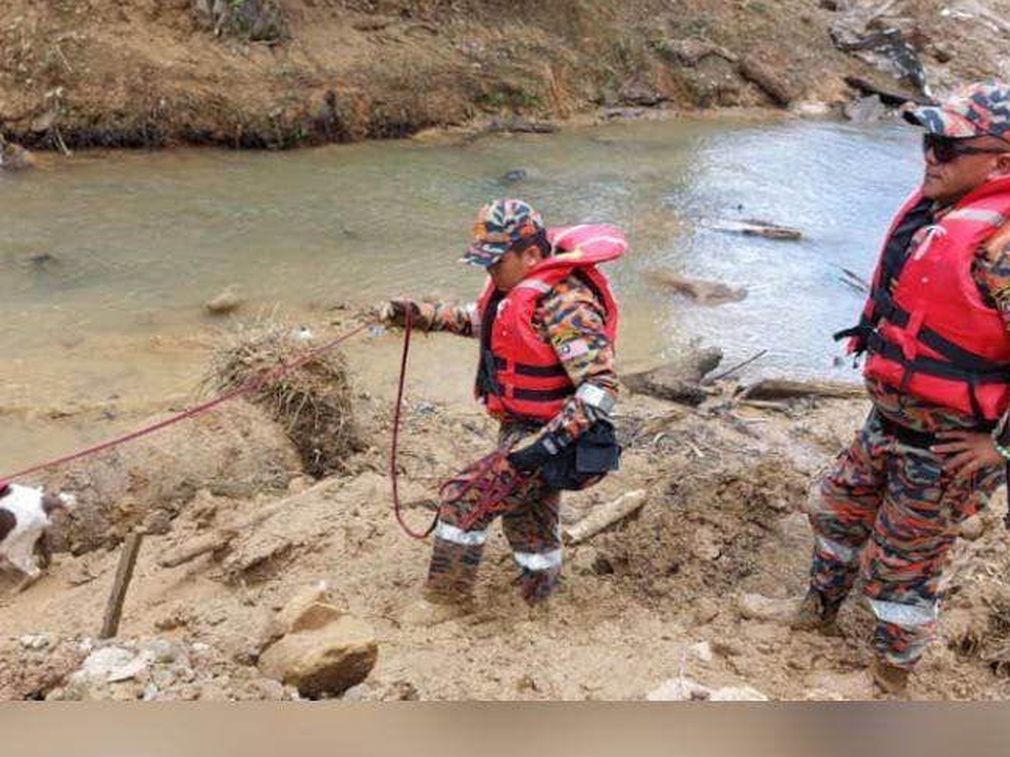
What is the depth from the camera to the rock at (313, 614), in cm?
398.8
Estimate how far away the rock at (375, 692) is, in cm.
367.6
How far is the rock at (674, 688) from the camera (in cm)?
368.3
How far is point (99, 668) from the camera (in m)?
3.664
